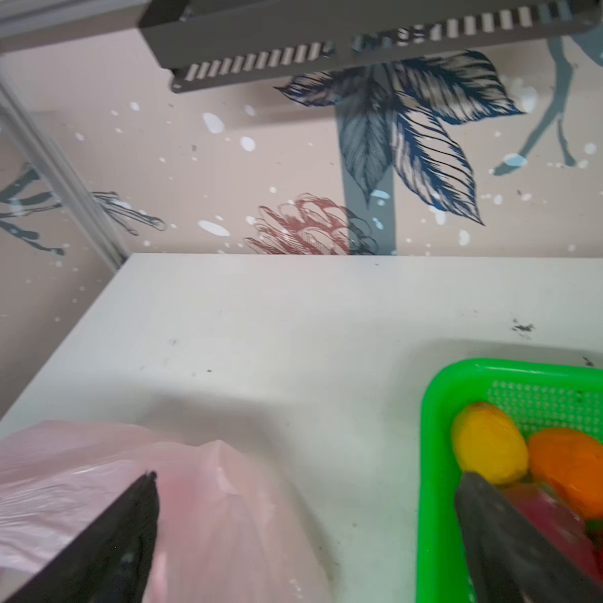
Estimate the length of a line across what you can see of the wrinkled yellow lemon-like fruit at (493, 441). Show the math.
Real span ≈ 6.3 cm
Edges: (456, 457), (519, 432)
Span in the image = sqrt((519 - 456)^2 + (457 - 432)^2) = 68 px
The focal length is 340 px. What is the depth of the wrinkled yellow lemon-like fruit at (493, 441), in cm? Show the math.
Depth = focal length * real span / span in the image = 340 * 6.3 / 68 = 31.5 cm
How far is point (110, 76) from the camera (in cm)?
53.2
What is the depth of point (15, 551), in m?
0.20
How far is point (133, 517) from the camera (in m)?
0.08
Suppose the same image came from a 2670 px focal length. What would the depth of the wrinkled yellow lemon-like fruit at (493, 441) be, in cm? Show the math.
Depth = focal length * real span / span in the image = 2670 * 6.3 / 68 = 247.4 cm
